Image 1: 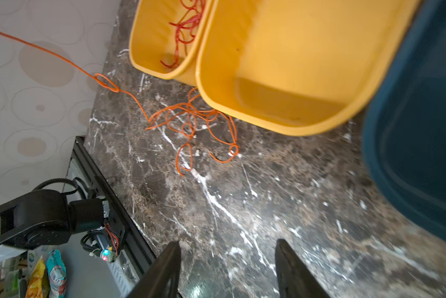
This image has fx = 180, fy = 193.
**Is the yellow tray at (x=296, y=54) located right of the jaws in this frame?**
Yes

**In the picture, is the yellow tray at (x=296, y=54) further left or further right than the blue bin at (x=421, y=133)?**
left

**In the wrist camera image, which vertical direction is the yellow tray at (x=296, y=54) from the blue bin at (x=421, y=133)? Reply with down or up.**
up

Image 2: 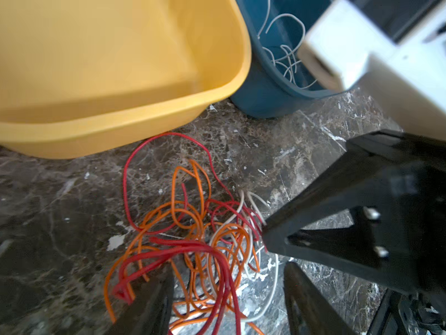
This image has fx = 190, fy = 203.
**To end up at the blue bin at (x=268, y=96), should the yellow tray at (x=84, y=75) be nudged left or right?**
right

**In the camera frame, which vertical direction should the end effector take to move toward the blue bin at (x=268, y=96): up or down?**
up

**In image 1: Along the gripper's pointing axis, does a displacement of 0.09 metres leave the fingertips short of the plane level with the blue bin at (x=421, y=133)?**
No

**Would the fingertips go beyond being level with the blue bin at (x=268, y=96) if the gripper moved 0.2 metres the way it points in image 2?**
Yes

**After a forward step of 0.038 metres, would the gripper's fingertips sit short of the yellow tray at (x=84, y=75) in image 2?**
Yes

